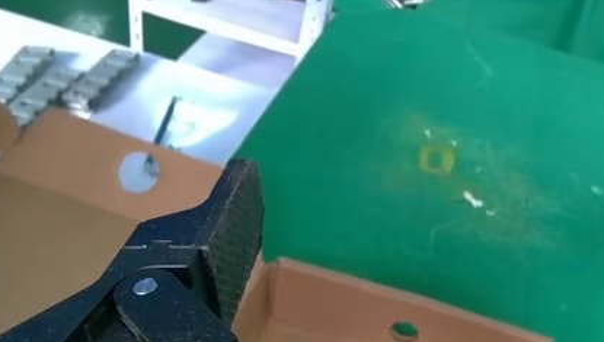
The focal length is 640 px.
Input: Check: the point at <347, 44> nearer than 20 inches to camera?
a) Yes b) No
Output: b
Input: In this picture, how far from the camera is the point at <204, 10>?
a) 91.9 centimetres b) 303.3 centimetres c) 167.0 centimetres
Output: c
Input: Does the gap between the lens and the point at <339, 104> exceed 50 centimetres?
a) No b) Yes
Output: b
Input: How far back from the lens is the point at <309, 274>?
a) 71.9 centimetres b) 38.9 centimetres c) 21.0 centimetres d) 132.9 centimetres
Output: b
